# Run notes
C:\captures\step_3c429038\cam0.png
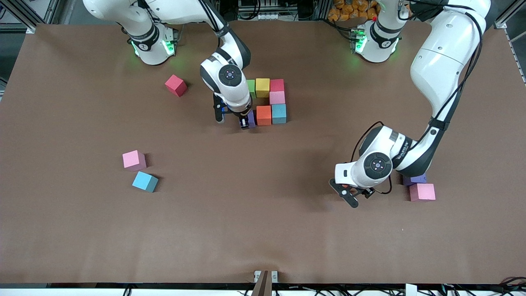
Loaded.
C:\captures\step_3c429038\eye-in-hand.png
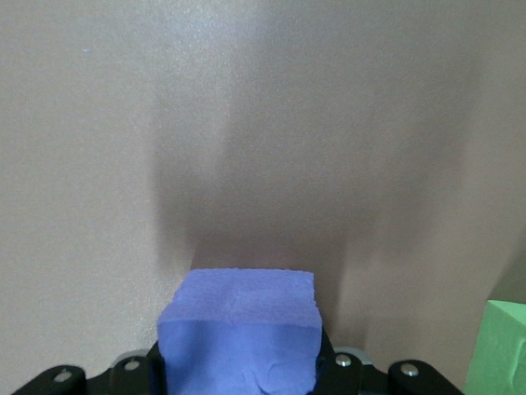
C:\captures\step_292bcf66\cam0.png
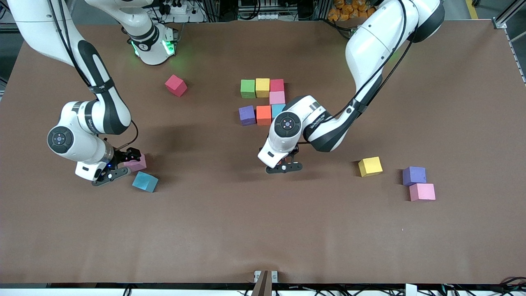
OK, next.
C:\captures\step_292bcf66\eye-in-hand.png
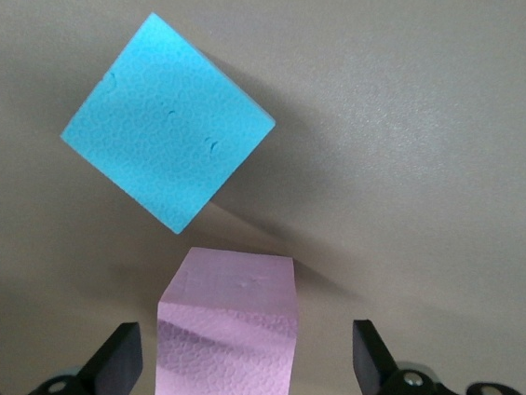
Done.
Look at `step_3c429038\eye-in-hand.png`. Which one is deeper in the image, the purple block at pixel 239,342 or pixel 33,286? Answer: pixel 33,286
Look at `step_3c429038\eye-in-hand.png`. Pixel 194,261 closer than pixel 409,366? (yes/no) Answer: no
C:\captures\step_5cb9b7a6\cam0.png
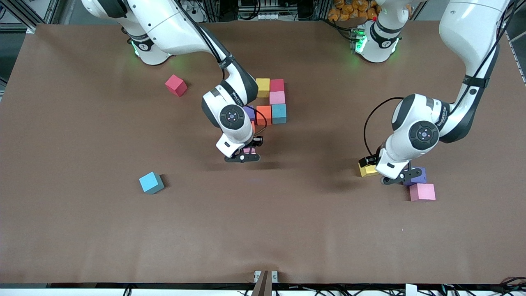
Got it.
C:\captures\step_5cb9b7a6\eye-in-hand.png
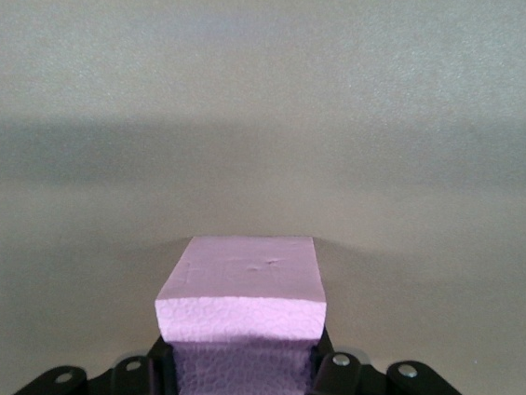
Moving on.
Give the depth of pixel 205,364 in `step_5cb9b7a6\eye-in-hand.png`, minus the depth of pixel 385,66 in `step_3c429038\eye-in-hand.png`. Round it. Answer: -3 cm
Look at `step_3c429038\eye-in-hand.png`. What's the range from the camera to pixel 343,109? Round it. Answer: 16 cm
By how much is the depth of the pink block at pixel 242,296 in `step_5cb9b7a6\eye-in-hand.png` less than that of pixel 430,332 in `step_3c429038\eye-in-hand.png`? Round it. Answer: 6 cm
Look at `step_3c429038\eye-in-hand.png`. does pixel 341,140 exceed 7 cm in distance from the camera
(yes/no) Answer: yes
